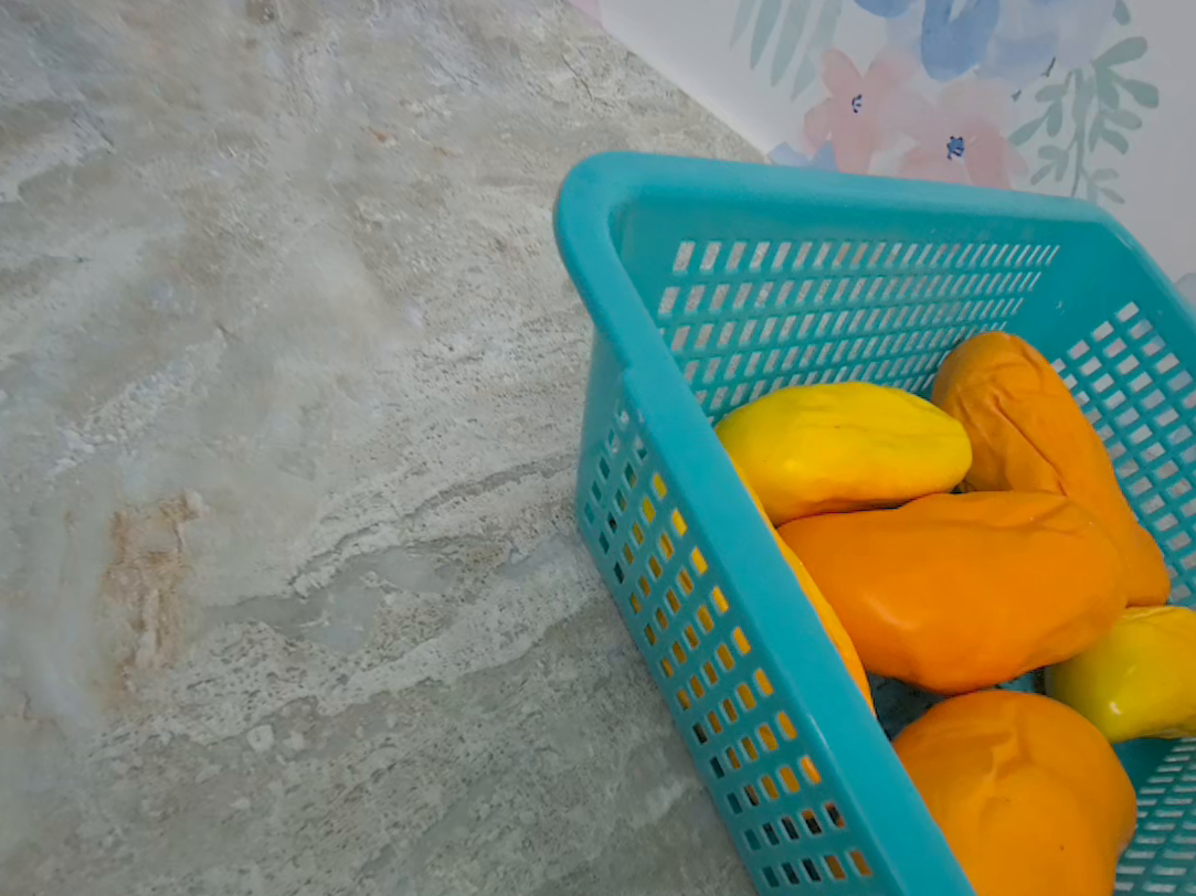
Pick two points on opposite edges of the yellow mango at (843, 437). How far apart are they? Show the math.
Actual span ≈ 4.6 cm
Endpoints: (834, 383), (855, 508)
Apparent span = sqrt((855 - 834)^2 + (508 - 383)^2) = 127 px
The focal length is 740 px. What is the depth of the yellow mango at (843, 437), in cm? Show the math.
Depth = focal length * actual span / apparent span = 740 * 4.6 / 127 = 26.8 cm
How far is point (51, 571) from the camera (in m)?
0.180
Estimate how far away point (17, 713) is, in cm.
16.5
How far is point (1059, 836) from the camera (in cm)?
20.5
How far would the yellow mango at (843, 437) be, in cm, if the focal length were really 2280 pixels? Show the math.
Depth = focal length * actual span / apparent span = 2280 * 4.6 / 127 = 82.6 cm
